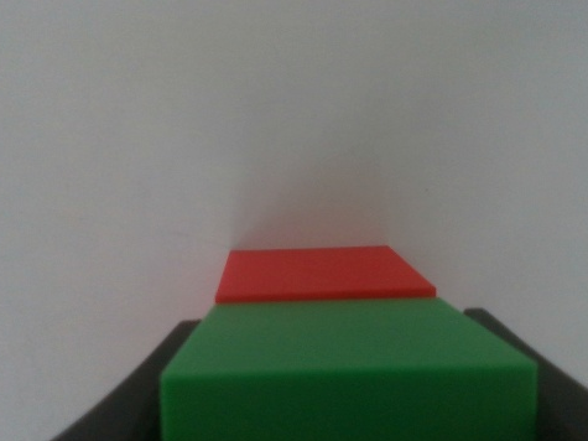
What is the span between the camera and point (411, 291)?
0.150m

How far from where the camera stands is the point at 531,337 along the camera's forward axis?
182 mm

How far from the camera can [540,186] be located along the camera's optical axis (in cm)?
17.5

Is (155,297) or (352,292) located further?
(155,297)

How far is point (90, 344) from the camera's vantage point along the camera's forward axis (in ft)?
0.568

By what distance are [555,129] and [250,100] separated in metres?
0.095

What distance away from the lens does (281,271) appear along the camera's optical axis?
0.156 metres

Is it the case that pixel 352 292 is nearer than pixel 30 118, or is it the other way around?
pixel 352 292

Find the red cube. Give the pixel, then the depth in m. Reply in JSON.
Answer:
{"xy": [323, 271], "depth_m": 0.156}

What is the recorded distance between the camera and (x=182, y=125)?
0.170 m

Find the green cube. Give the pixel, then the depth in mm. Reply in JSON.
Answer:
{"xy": [350, 369], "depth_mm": 87}

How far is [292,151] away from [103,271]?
0.067m

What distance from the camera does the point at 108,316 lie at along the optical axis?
0.567 ft

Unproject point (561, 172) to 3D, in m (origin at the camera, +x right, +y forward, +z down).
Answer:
(0.084, 0.174, -0.015)

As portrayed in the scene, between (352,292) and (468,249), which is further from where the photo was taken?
(468,249)

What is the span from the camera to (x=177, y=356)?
0.095 metres

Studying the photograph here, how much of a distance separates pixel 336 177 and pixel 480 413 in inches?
3.87

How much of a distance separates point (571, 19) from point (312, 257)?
0.108 meters

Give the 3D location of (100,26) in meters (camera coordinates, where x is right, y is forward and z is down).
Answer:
(-0.056, 0.166, -0.056)
